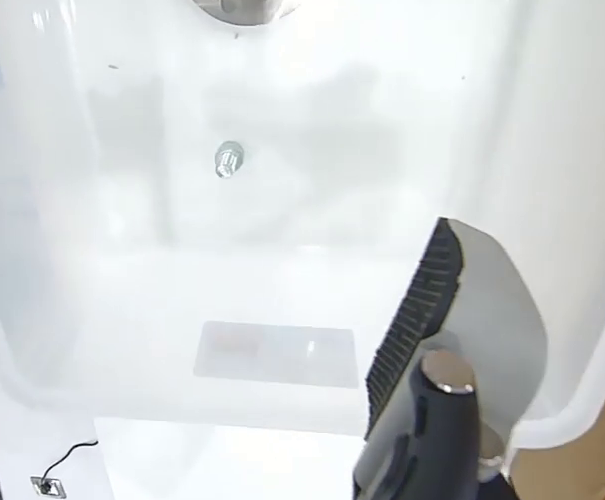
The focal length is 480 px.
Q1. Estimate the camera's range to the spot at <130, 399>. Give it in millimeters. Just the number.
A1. 164

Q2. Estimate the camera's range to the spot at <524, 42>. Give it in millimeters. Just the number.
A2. 194

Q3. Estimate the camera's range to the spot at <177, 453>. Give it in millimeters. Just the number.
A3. 334

